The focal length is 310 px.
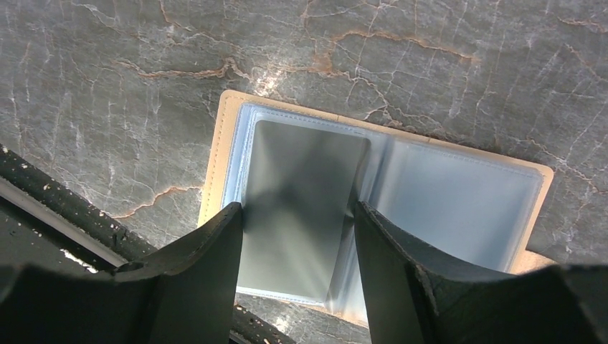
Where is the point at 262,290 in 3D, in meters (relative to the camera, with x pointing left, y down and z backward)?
(0.020, 0.060, -0.159)

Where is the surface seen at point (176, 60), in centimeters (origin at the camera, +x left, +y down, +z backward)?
(6.4, -5.7, -15.6)

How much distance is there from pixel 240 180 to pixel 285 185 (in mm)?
27

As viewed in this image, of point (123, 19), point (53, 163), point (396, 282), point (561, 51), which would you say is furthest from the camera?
point (53, 163)

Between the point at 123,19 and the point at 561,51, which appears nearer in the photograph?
the point at 561,51

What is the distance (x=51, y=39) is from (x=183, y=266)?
0.165 metres

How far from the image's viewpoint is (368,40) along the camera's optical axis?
0.142 m

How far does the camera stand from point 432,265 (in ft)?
0.240

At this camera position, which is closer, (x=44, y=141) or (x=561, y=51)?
(x=561, y=51)

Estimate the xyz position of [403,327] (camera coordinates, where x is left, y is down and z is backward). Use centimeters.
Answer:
(-2.5, 3.9, -7.7)

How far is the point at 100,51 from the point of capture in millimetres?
160

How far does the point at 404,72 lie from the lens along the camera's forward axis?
14.3 centimetres

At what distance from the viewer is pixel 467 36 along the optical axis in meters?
0.137

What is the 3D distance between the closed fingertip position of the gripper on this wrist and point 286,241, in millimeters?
18

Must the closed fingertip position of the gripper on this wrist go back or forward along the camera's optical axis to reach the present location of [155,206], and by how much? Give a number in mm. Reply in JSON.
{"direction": "forward", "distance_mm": 23}

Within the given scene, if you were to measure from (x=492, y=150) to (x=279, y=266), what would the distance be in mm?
117

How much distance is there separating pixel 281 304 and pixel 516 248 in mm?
123

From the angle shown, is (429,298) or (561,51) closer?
(429,298)

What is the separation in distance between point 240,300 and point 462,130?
0.148 m

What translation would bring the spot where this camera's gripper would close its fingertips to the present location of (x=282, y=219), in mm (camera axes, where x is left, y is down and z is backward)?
(8, 5, 0)

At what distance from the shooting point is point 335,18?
5.61 inches

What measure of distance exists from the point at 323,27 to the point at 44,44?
14.8 cm

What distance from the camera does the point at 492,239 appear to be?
0.144 m

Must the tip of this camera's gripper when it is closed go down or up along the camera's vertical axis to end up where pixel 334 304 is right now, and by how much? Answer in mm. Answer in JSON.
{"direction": "down", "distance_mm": 52}

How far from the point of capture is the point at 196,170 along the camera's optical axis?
6.51 inches

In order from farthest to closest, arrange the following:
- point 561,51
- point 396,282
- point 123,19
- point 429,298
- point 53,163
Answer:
point 53,163
point 123,19
point 561,51
point 396,282
point 429,298

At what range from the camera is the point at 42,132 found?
17.4cm
